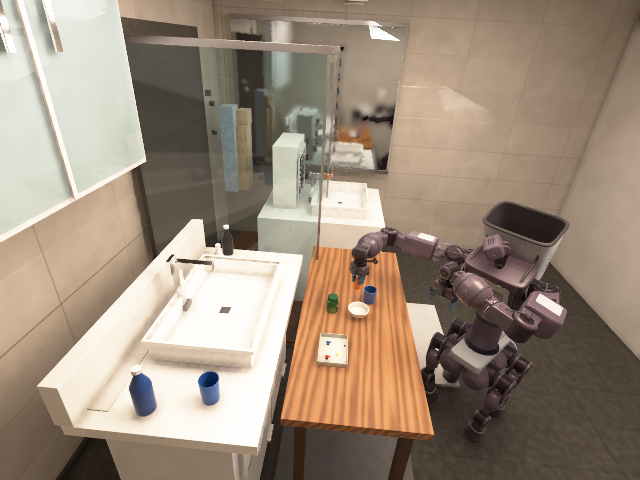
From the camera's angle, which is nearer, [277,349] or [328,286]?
[277,349]

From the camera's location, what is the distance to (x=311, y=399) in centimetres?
150.3

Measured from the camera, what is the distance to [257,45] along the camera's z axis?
1889mm

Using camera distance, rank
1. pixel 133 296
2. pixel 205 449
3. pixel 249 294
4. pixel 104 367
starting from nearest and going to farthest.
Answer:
pixel 205 449 < pixel 104 367 < pixel 133 296 < pixel 249 294

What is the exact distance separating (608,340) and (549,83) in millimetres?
2453

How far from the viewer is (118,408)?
1335mm

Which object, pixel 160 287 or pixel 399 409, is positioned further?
pixel 160 287

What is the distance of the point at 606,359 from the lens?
2921 mm

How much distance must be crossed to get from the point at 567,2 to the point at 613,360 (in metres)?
3.12

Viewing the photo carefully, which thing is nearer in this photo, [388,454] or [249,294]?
[249,294]

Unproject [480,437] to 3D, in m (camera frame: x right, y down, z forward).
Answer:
(0.968, 1.192, 2.175)

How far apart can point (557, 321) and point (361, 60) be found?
294.8cm

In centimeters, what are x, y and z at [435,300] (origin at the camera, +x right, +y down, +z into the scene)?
(112.1, 58.7, 349.9)

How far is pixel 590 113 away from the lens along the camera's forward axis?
3633mm

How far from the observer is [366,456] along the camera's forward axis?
2.10 m

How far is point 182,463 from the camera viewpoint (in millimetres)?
1442

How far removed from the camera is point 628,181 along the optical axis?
10.486 feet

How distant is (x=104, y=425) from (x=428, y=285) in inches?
121.56

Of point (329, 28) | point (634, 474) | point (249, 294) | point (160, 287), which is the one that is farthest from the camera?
point (329, 28)

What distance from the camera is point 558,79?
11.528 feet

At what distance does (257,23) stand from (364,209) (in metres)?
2.07

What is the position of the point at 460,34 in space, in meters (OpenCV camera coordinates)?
(1.325, -1.938, 3.401)

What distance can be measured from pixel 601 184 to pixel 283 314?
350.8 centimetres
